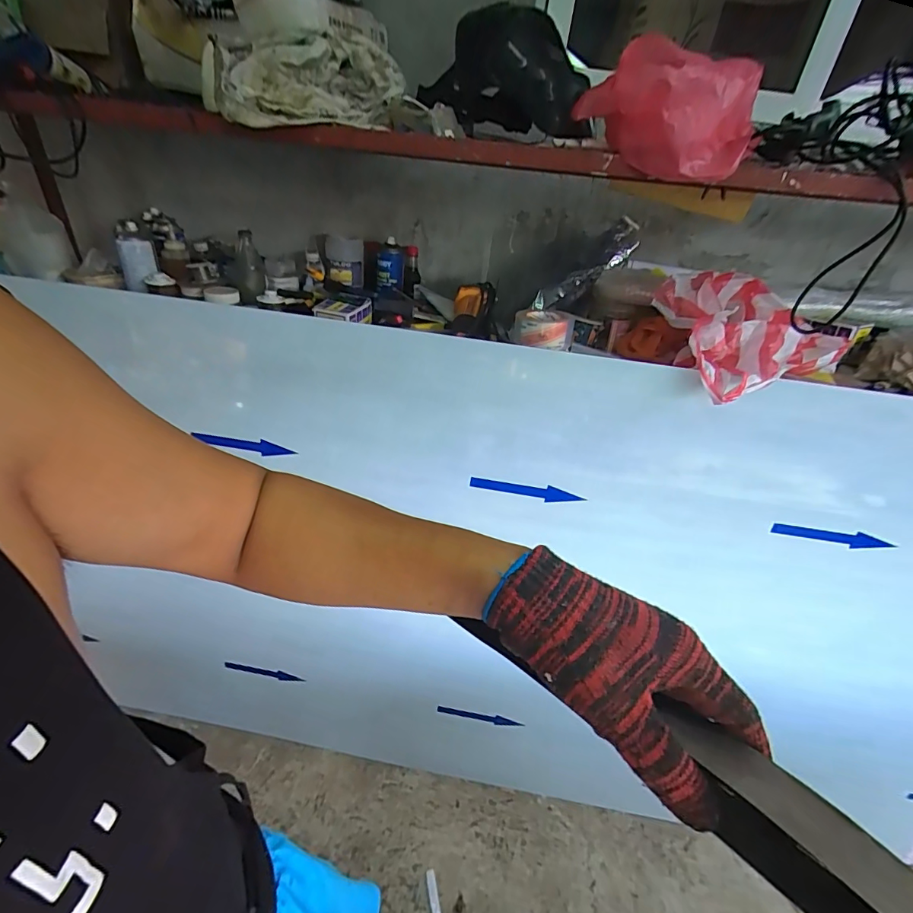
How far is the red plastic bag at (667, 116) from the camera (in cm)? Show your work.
Opposite edges: (576, 101), (749, 148)
Real size ≈ 25.0 cm
Size in the image = sqrt((749 - 576)^2 + (148 - 101)^2) = 179 px
Focal length ≈ 450 px
Depth = focal length * real size / size in the image = 450 * 25.0 / 179 = 62.8 cm
